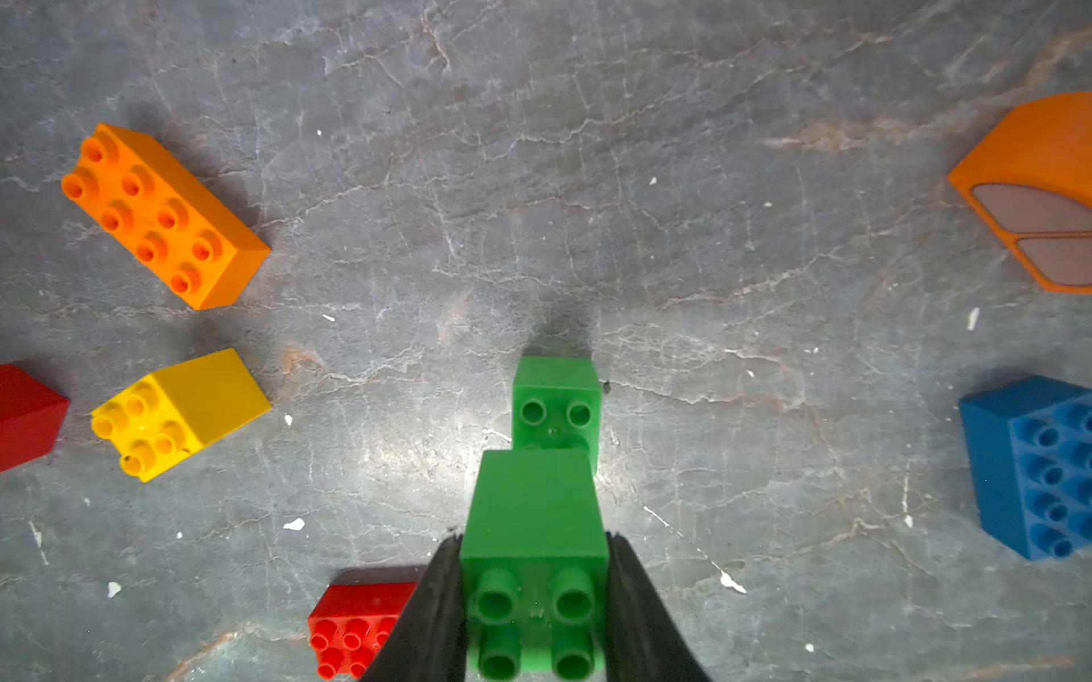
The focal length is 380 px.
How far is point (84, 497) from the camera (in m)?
0.198
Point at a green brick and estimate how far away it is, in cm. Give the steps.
Location: (555, 391)
Endpoints: (513, 412), (599, 417)
Size in the image = √((599 − 513)² + (417 − 412)²) = 86 px
Actual size ≈ 3.0 cm
Distance = focal length × actual size ÷ size in the image = 380 × 3.0 ÷ 86 = 13.3 cm
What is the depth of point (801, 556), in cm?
18.4
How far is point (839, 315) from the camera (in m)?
0.160
